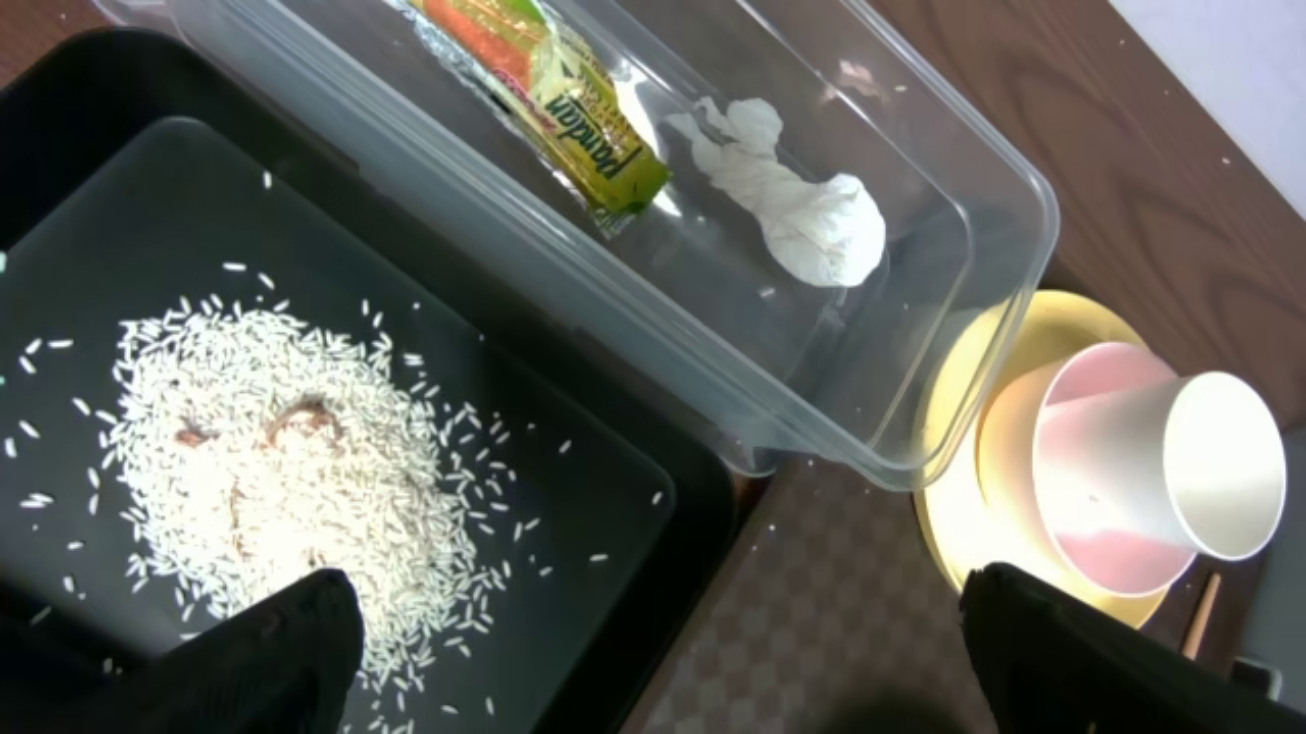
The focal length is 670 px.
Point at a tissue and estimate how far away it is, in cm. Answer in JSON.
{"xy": [819, 217], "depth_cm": 27.7}
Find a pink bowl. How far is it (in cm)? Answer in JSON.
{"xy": [1127, 563], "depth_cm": 30.6}
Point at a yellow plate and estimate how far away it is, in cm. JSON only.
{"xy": [1068, 325], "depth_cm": 35.4}
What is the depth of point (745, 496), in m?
0.294
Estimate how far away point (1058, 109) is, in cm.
38.8
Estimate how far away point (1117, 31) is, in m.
0.411
